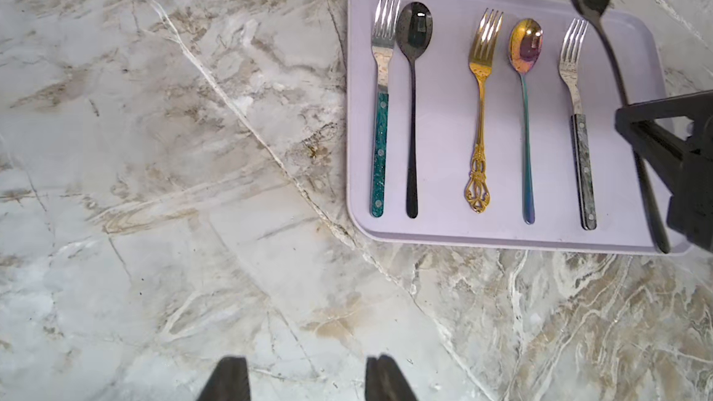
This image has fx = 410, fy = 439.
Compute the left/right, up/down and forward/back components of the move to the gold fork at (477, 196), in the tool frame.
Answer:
Right 16.0 cm, down 14.0 cm, forward 27.3 cm
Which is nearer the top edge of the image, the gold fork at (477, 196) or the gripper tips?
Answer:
The gold fork at (477, 196)
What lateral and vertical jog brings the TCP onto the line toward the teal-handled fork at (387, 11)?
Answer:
Right 7.9 cm, up 0.3 cm
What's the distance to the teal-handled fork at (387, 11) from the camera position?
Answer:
43.9 cm
